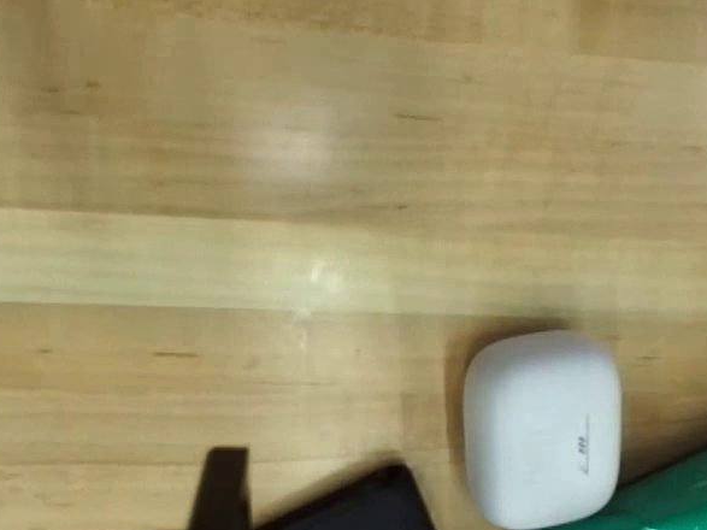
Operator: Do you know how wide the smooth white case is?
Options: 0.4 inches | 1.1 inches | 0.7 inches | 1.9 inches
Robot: 1.9 inches
